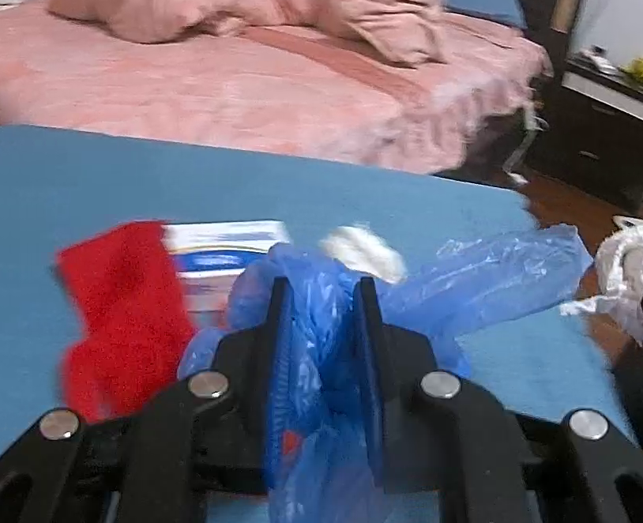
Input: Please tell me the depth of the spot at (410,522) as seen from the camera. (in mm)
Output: About 214 mm
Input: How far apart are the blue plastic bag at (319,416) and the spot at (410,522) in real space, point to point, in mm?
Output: About 148 mm
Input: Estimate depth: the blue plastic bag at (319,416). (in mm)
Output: About 109 mm
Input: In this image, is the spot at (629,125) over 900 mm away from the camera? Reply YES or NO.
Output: YES
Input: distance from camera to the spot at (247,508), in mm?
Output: About 209 mm
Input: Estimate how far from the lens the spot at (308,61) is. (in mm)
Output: About 957 mm
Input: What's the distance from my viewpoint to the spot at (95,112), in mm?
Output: About 593 mm
